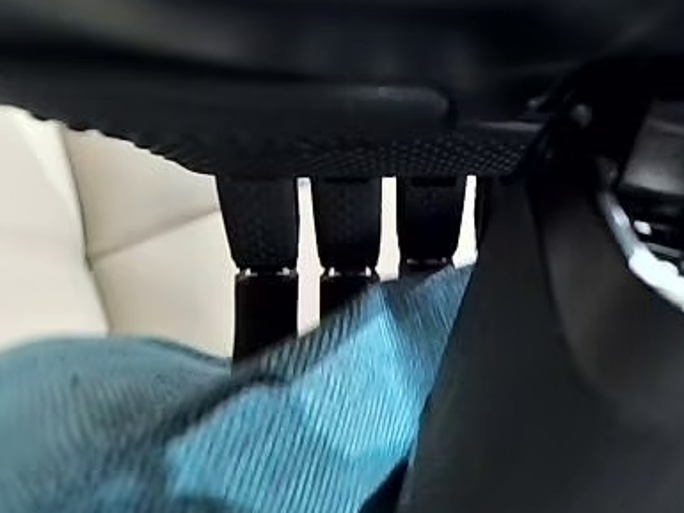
Input: need distance point (478, 98) to point (274, 100)
[cm] Roughly is fine. Write numbers in words.
Output: two centimetres
Input: How far from the camera would you say point (498, 142) is? [cm] Roughly is fine. Write numbers in words.
Output: seven centimetres
Input: what is distance of point (274, 100) to the camera
[cm] Roughly is fine. Write numbers in words.
Output: six centimetres
Input: Quick one: point (347, 284) or point (469, 355), which is farther out from the camera?
Output: point (347, 284)
Input: Estimate depth: point (478, 98). [cm] Roughly is fine. Write numbers in words.
Output: six centimetres
Input: I want to know how far point (519, 430) is from the camera. [cm] Roughly is fine. Write numbers in words.
Output: six centimetres
Input: What depth would a depth sensor at the camera report for point (102, 109)? [cm] Roughly is fine. Write numbers in words.
Output: seven centimetres
